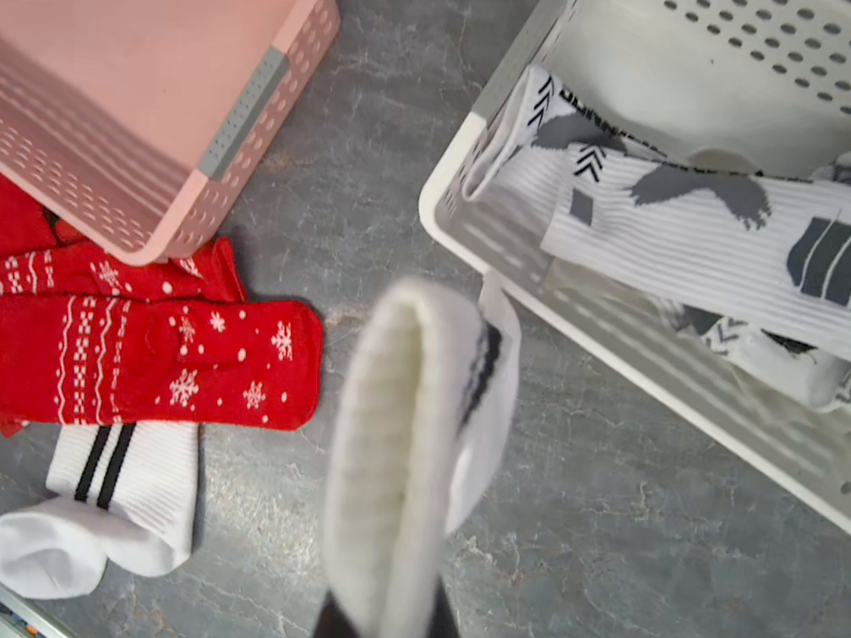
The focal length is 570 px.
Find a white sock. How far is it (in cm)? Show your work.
Location: (121, 478)
Opposite edges: (1, 515), (194, 505)
Span in pixels = √((194 - 1)² + (515 - 505)²) = 193 px
Real span ≈ 12.3 cm
Depth = focal length · real span / span in pixels = 570 · 12.3 / 193 = 36.3 cm
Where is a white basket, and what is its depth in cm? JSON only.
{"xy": [701, 45], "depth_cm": 36.7}
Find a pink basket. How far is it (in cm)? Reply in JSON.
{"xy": [104, 27], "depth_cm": 42.3}
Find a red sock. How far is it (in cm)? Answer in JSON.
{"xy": [76, 358], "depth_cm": 38.3}
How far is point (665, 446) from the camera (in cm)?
35.6
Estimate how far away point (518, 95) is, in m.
0.316
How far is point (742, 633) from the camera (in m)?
0.342
